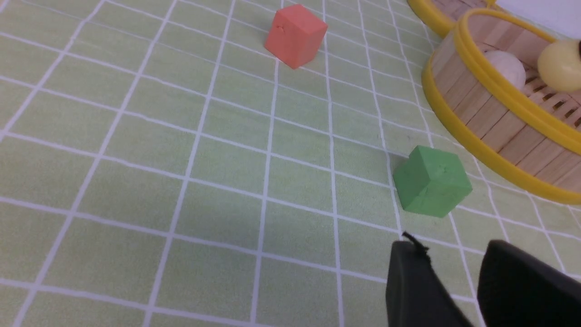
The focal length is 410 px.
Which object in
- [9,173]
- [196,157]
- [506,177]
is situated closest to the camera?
[9,173]

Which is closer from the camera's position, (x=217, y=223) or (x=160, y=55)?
(x=217, y=223)

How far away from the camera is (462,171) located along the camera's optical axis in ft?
0.944

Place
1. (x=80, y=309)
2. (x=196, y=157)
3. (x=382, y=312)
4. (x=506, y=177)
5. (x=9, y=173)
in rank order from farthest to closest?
(x=506, y=177) > (x=196, y=157) > (x=382, y=312) > (x=9, y=173) > (x=80, y=309)

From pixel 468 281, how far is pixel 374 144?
122 millimetres

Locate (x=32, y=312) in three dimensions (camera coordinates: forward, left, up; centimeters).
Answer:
(16.8, 10.7, -5.9)

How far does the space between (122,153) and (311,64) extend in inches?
7.85

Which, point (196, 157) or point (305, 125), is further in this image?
point (305, 125)

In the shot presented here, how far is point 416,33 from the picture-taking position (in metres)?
0.511

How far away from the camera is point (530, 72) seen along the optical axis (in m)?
0.494

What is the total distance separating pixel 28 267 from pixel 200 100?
0.493 feet

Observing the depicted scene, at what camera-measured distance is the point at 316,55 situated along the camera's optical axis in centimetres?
38.9

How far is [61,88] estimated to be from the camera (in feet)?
0.816

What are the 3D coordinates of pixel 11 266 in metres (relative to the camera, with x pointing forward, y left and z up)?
(0.176, 0.121, -0.042)

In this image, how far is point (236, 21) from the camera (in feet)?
1.228

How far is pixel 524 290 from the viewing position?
3.81 inches

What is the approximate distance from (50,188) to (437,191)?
230 mm

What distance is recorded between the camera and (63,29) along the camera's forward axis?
0.283 metres

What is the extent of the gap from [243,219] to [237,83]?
0.124 meters

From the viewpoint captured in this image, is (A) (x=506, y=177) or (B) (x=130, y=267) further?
(A) (x=506, y=177)

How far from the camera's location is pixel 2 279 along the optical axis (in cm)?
17.1

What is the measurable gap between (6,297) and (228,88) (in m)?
0.192

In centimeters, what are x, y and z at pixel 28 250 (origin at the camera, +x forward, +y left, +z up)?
(18.3, 11.7, -3.6)
